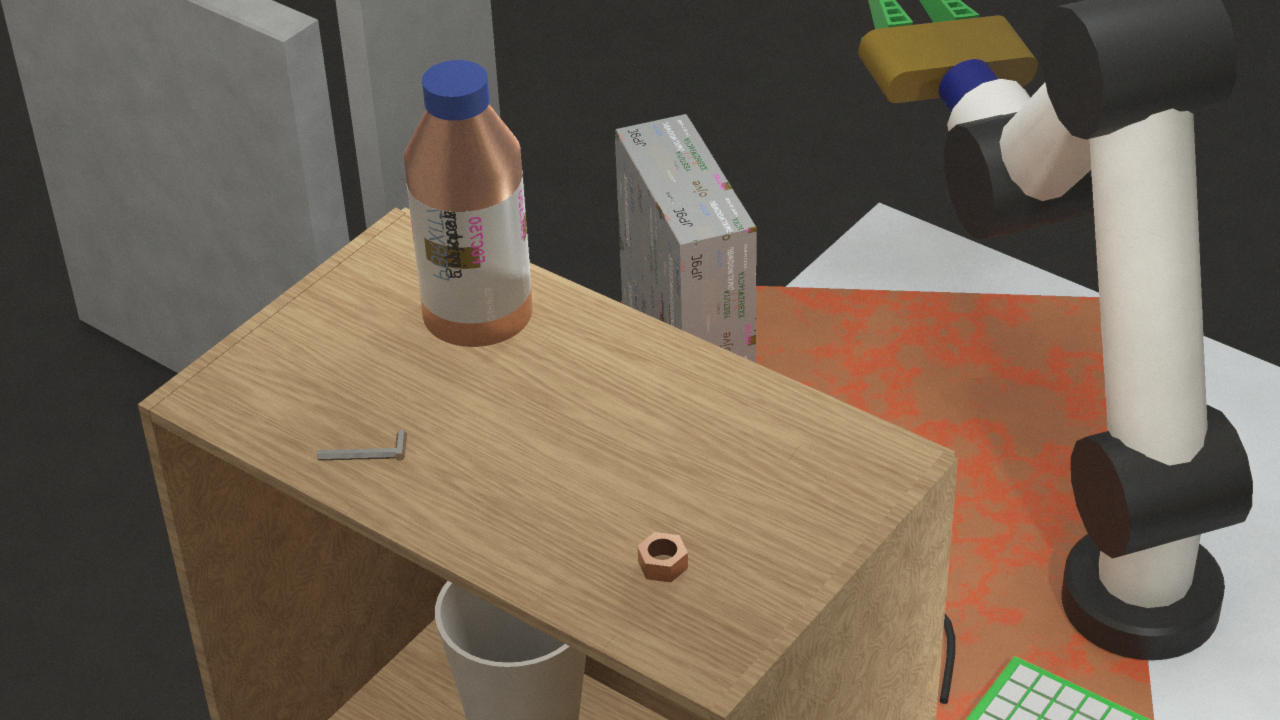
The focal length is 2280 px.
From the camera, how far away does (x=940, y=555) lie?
1.069 metres

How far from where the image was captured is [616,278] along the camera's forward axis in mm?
3423

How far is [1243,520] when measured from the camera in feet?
5.509

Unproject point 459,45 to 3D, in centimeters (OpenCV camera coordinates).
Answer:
(-26.3, -45.8, 332.3)

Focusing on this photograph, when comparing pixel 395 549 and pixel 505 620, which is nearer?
pixel 395 549

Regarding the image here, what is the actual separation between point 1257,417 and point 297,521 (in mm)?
1007

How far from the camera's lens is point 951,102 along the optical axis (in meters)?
1.851

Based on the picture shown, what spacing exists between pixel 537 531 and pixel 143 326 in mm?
2358

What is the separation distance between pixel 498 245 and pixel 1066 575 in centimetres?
81.9

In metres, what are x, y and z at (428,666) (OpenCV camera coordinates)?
(-0.125, 0.181, 1.346)

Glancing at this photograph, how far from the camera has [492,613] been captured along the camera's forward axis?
1.287 metres

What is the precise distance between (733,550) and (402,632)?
402 millimetres

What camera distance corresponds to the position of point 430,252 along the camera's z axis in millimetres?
1078

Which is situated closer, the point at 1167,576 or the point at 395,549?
the point at 395,549

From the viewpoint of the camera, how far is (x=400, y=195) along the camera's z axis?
10.983 ft

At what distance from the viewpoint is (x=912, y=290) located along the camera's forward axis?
6.809 feet

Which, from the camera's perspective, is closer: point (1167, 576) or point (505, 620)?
point (505, 620)
